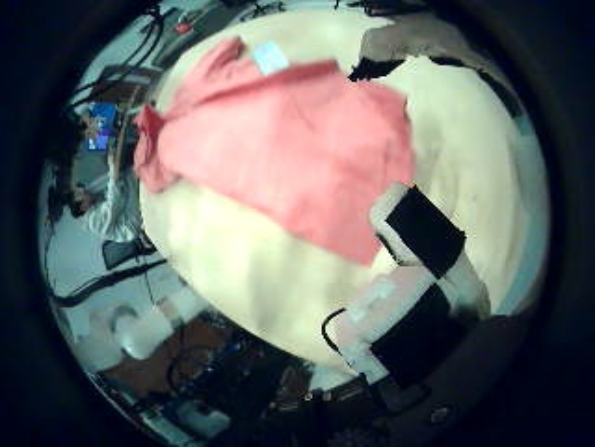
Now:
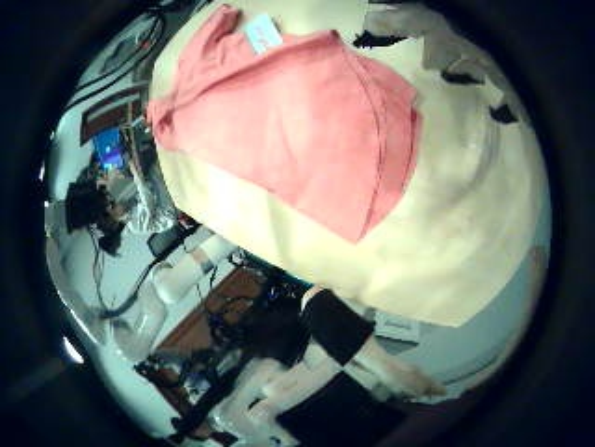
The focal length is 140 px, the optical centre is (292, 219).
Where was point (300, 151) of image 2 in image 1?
[345, 262]
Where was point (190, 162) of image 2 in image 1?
[179, 200]
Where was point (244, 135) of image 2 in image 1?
[284, 221]
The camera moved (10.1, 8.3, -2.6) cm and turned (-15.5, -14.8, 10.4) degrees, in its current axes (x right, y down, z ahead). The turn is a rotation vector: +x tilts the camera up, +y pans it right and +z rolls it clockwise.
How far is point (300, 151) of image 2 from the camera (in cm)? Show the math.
Match in image 1: (345, 262)
Lens distortion: small
Corrected for the turn = (345, 262) rotated by (15.5, 14.8, -10.4) degrees = (393, 211)
Disparity in x = 393 − 300 = 93 px
Pixels from centre = 393 − 292 = 101 px
Depth = (focal length × move right − pixels from centre × move ahead) / disparity = (140 × 10.1 − 101 × (-2.6)) / 93 = (1414 − (-262.6)) / 93 = 1676.6 / 93 = 18.0 cm
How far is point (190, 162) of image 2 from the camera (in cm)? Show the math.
Match in image 1: (179, 200)
Lens distortion: too large to triangulate
Depth ≈ 33.0 cm
